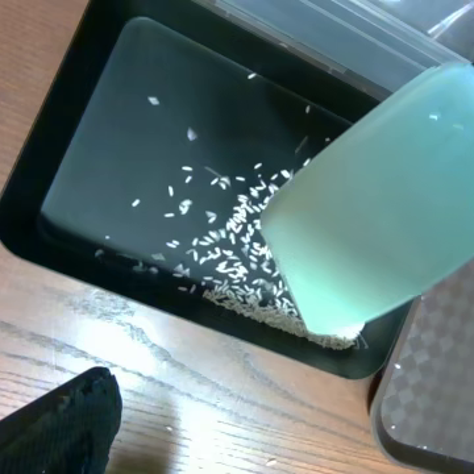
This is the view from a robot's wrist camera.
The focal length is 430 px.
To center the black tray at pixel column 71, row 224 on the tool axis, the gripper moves 15.7 cm to the left and 4.9 cm down.
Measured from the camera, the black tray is 29.5 cm away.
